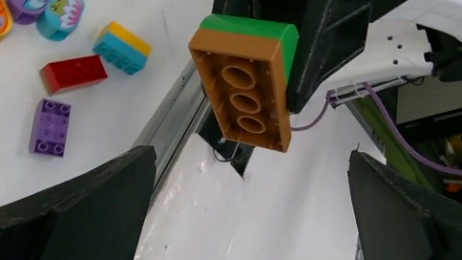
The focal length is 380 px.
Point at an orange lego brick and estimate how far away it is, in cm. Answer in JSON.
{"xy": [241, 69], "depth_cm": 13.5}
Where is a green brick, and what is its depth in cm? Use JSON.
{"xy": [269, 30], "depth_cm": 13.4}
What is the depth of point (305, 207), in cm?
75.9
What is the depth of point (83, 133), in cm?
45.6
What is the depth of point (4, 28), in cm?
39.1
